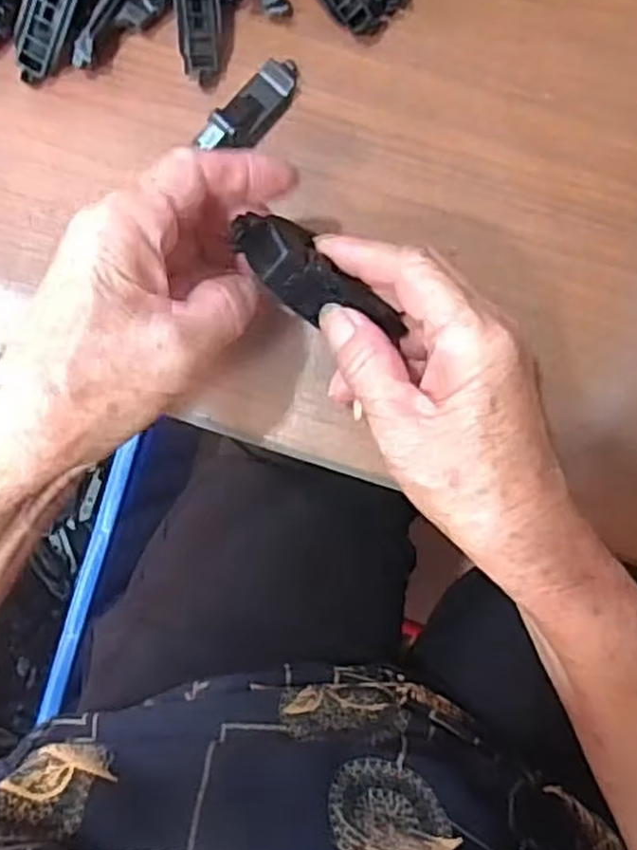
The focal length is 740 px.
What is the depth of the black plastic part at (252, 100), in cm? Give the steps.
Endpoints: (205, 150), (293, 62)
Real size: about 5.5 cm
Apparent size = sqrt((293 - 205)^2 + (150 - 62)^2) = 124 px
Depth = focal length * real size / apparent size = 740 * 5.5 / 124 = 32.8 cm
